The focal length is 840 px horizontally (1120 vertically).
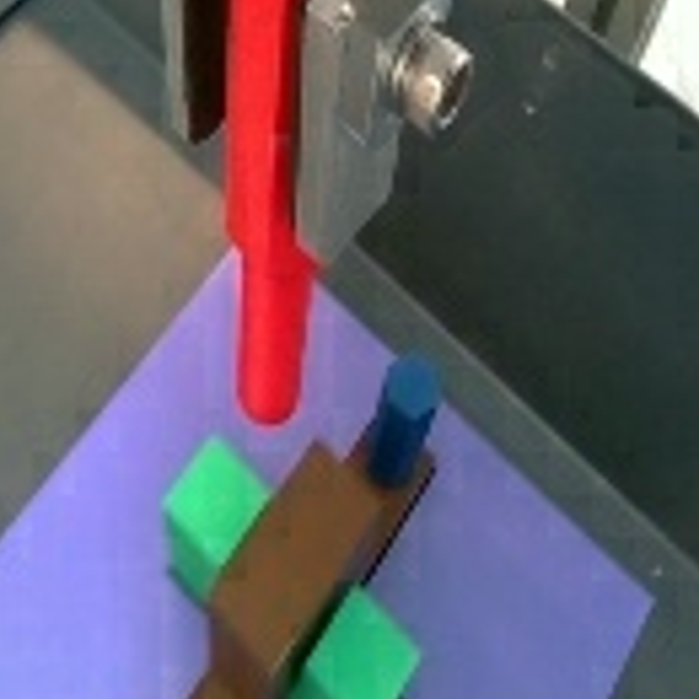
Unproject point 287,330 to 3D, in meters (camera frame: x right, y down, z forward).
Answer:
(-0.013, -0.003, 0.178)

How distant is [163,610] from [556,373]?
22.7cm

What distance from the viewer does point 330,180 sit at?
132mm

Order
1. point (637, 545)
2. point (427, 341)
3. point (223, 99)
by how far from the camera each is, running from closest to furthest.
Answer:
point (223, 99) < point (637, 545) < point (427, 341)

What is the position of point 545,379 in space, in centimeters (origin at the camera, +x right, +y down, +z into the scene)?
(10.3, 1.2, 46.7)

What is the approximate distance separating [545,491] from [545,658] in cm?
10.3

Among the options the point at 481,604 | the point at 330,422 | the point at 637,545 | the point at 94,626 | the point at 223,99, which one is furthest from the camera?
the point at 637,545

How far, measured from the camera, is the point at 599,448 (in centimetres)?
46.5

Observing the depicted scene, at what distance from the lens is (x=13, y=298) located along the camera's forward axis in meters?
0.46

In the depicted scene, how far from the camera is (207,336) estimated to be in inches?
16.00

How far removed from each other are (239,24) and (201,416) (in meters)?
0.27

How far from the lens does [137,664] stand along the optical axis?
0.34 metres

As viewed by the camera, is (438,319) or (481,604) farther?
(438,319)

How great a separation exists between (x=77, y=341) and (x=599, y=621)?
0.931 ft

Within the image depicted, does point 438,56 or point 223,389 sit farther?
point 223,389

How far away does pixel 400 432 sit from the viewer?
344 mm

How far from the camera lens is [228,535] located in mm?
314

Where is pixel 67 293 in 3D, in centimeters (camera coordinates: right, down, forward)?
(-16.2, -2.4, 46.6)

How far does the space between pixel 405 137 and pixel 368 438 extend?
0.462 feet

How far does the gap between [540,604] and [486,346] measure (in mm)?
134

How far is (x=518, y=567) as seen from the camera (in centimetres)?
38.4

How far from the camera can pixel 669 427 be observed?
430mm

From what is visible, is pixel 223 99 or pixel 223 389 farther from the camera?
pixel 223 389
